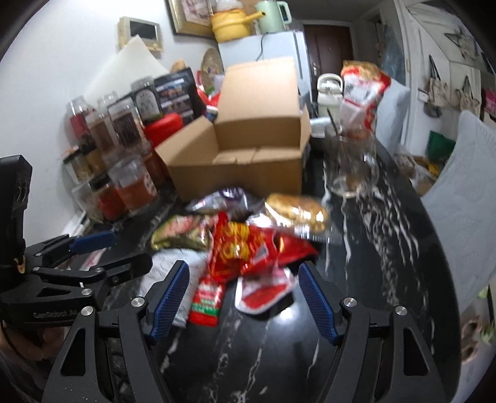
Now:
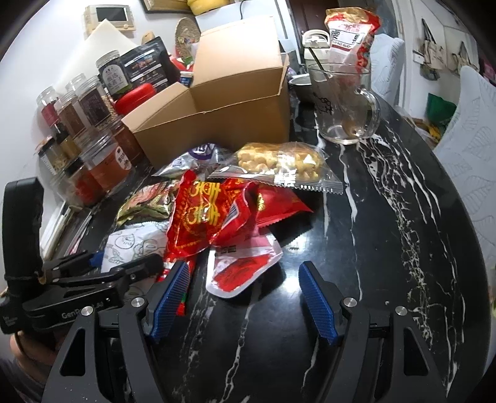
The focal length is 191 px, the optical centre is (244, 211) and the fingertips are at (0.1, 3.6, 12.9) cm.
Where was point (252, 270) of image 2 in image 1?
[272, 294]
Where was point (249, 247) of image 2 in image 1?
[270, 277]
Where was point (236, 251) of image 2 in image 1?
[260, 279]
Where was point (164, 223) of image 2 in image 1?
[205, 253]
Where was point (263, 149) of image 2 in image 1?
[286, 204]
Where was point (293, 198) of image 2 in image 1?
[305, 243]
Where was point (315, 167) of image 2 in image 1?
[323, 222]
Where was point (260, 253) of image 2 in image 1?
[279, 282]
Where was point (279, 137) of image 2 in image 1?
[294, 188]
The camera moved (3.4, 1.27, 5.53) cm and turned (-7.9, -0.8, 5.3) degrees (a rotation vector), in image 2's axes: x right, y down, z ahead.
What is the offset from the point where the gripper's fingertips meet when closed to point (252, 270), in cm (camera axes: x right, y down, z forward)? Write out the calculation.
Match in image 1: (272, 294)
Lens distortion: too large to triangulate
Depth ≈ 13.8 cm
Right of the camera = (x − centre x) × depth / focal length = (252 − 244) × 13.8 / 191 = 0.6 cm
Down from the camera = (y − centre y) × depth / focal length = (270 − 211) × 13.8 / 191 = 4.3 cm
Offset = (right, down, depth) − fingertips = (0.6, 4.3, 13.8) − (0.1, 3.6, 12.9) = (0.5, 0.7, 0.9) cm
Between the fingers? maybe
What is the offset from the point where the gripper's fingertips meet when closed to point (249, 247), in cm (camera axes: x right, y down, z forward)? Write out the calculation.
Match in image 1: (270, 277)
Lens distortion: too large to triangulate
Depth ≈ 15.6 cm
Right of the camera = (x − centre x) × depth / focal length = (249 − 244) × 15.6 / 191 = 0.4 cm
Down from the camera = (y − centre y) × depth / focal length = (247 − 211) × 15.6 / 191 = 2.9 cm
Offset = (right, down, depth) − fingertips = (0.4, 2.9, 15.6) − (0.1, 3.6, 12.9) = (0.3, -0.7, 2.7) cm
Between the fingers? no
